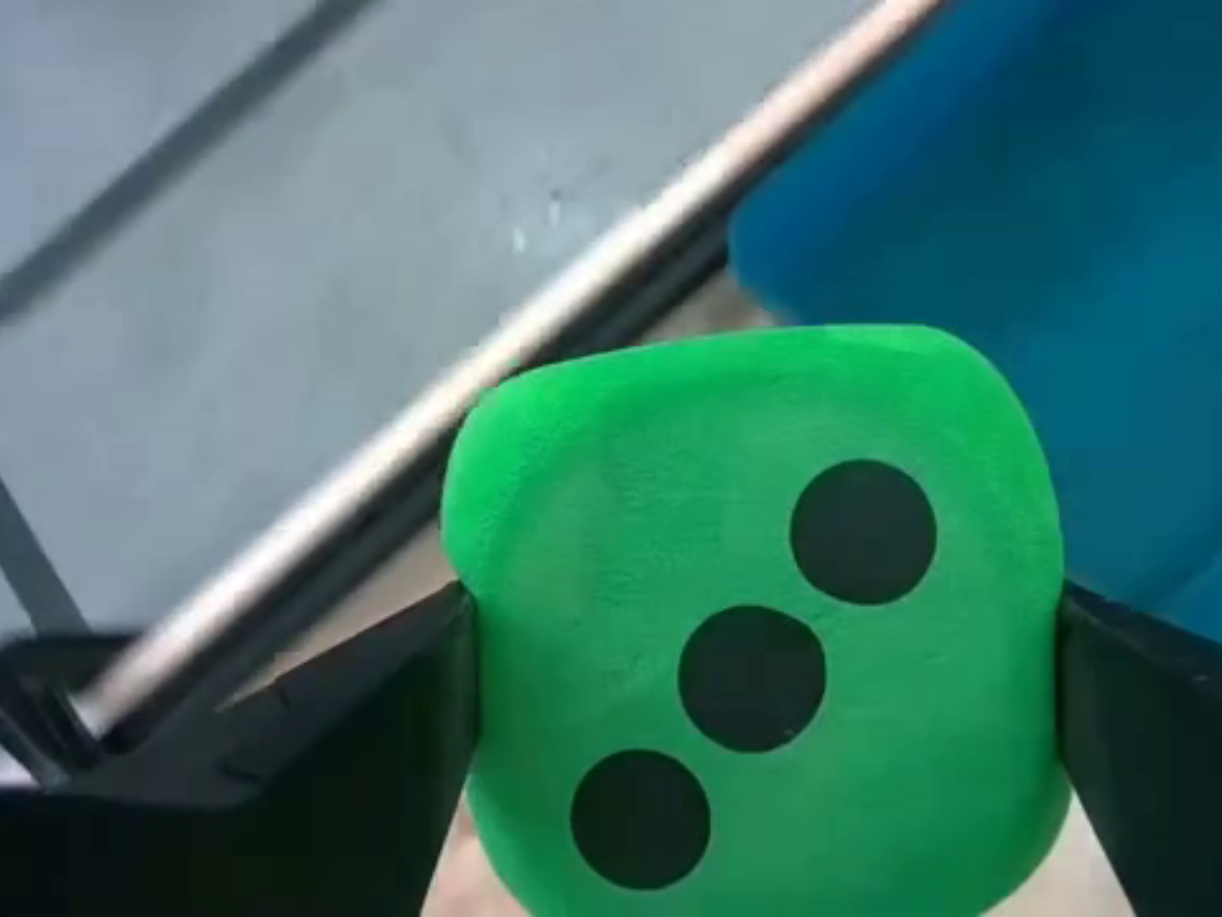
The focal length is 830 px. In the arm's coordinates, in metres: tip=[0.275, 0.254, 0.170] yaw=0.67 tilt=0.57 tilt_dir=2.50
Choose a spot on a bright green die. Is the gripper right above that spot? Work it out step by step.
Bright green die: pixel (754, 648)
Where the gripper would land: (765, 609)
Gap right in the image ≈ 0.000 m
Gap up in the image ≈ -0.005 m
Image right, in the arm's axes = (cos(yaw), sin(yaw)) = (cos(0.67), sin(0.67)) = (0.784, 0.621)
Image up, in the arm's axes = (-sin(yaw), cos(yaw)) = (-0.621, 0.784)
Move = gap right · image right + gap up · image up = 0.000 · (0.784, 0.621) + (-0.005) · (-0.621, 0.784) = (0.003, -0.004) m
Goal = tip + move = (0.275, 0.254) + (0.003, -0.004) = (0.278, 0.250) m
Distance to move = √(0.003² + (-0.004)²) = 0.005 m
Lined up (within 0.02 m)? 0.005 < 0.02, so yes
